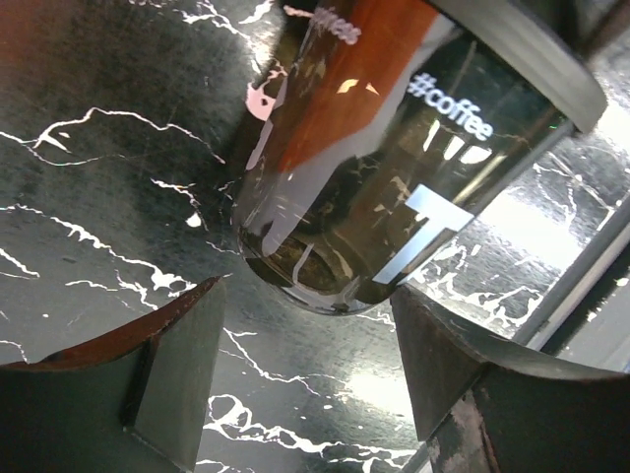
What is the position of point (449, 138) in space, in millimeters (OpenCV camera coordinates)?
(31, -24, 90)

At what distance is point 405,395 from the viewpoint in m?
0.232

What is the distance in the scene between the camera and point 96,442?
0.063 meters

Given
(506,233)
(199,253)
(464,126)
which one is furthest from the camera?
(506,233)

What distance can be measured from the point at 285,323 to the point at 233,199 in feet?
0.227

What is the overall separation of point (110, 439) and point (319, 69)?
0.093 meters

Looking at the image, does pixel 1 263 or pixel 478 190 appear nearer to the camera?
pixel 478 190

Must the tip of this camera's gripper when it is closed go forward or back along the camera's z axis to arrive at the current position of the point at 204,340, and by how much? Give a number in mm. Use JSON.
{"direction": "back", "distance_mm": 32}

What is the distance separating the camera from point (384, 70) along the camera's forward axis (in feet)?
0.288

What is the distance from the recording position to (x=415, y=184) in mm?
97

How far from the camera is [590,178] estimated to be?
0.202m

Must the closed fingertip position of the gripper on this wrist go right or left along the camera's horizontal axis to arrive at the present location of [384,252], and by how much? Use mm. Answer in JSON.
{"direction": "right", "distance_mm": 22}

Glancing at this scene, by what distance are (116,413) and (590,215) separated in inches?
9.51

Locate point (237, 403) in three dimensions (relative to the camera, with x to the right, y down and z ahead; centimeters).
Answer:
(-4.2, 8.8, 20.5)

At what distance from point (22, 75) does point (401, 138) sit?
132 mm

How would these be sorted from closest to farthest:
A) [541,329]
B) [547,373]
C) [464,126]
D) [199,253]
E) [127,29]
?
[547,373], [464,126], [127,29], [199,253], [541,329]

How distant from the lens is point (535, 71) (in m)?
0.079

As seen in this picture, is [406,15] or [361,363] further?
[361,363]

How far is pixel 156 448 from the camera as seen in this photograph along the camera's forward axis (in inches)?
3.27

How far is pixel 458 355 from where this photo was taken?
86 mm

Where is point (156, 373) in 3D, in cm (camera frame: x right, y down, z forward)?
(-3.4, 2.9, 8.2)

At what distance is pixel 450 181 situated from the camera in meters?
0.097

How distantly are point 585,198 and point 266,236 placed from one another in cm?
18.5

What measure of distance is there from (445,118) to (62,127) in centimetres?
13.4

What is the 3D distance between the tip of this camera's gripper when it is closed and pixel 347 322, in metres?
0.061

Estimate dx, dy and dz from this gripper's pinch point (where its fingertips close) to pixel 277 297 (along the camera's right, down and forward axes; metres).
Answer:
(-0.017, 0.008, 0.037)

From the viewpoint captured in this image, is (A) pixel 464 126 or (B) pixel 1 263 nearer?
(A) pixel 464 126
